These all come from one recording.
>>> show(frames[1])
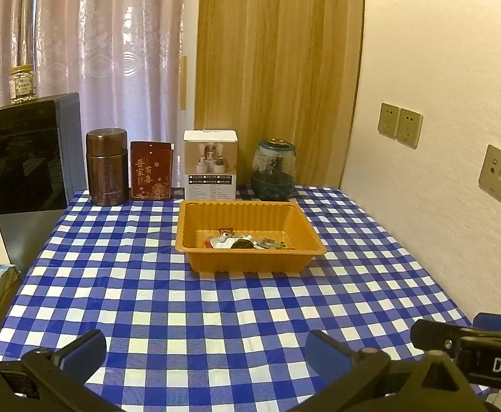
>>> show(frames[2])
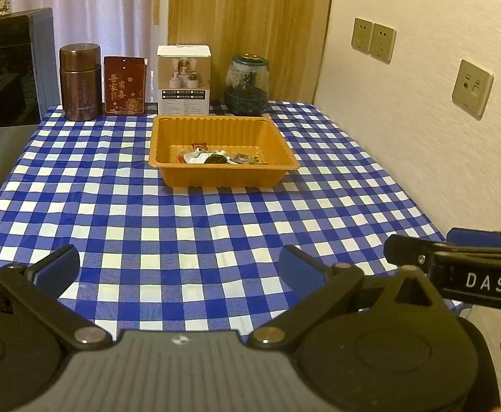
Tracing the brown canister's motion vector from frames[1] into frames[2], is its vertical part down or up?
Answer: Up
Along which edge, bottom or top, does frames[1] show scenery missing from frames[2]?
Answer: Top
